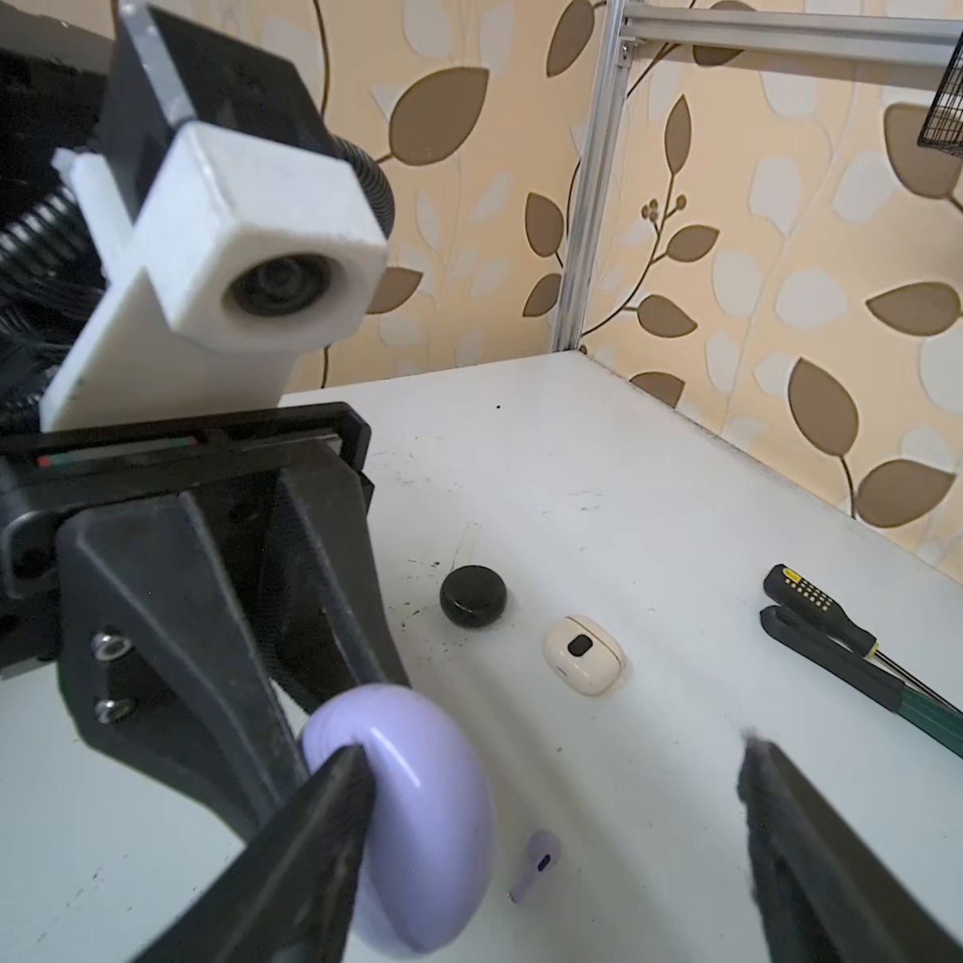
With respect to the gripper, is the rounded lavender plastic charging case located at (427, 864) located on the left or on the right?
Answer:
Left
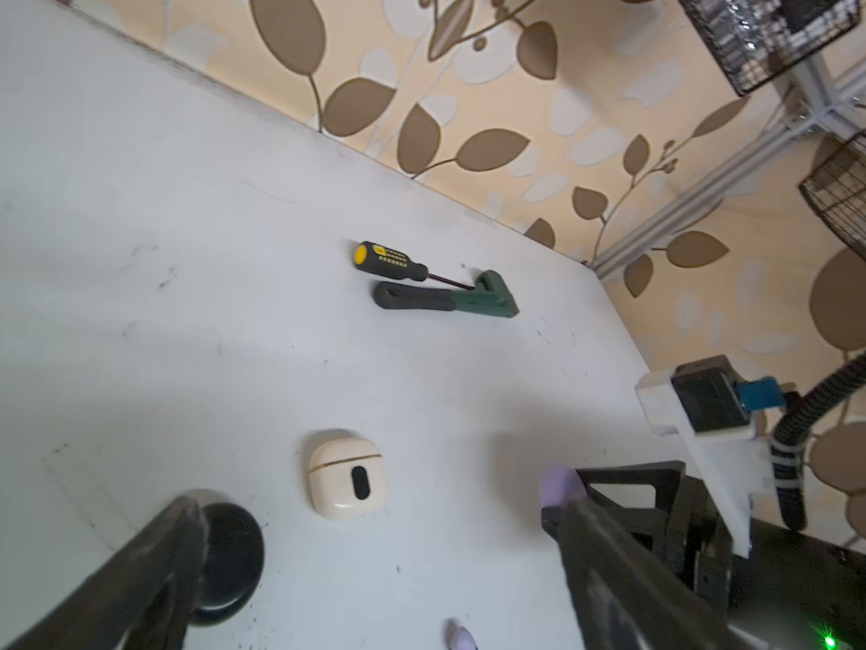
With respect to the gripper, is the cream rounded plastic charging case located at (347, 477) located on the left or on the right?
Answer:
Left
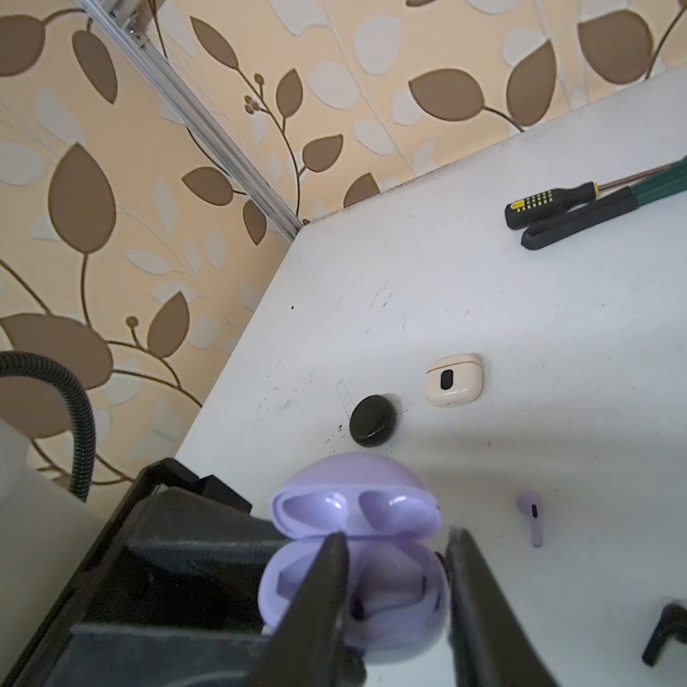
With respect to the gripper, is the tiny pale lavender plastic earbud located at (530, 506) located on the left or on the right?
Answer:
Right
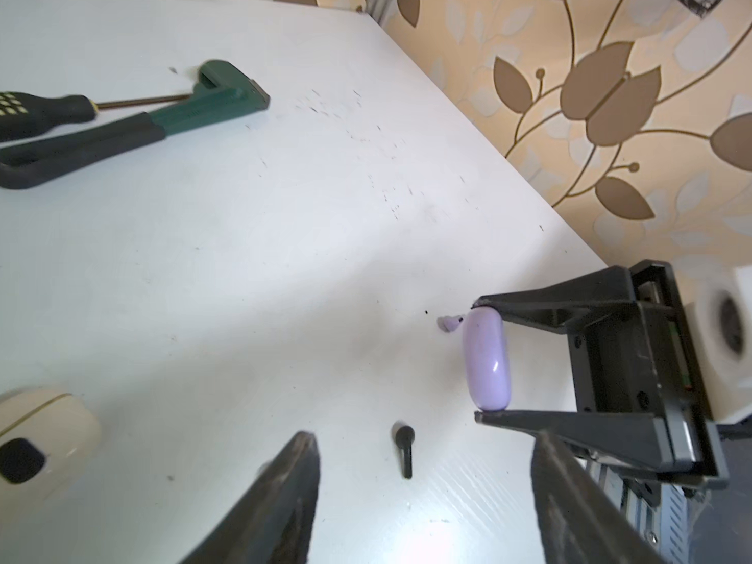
With respect to the gripper, is the screwdriver located at (41, 114) located on the left or on the right?
Answer:
Left
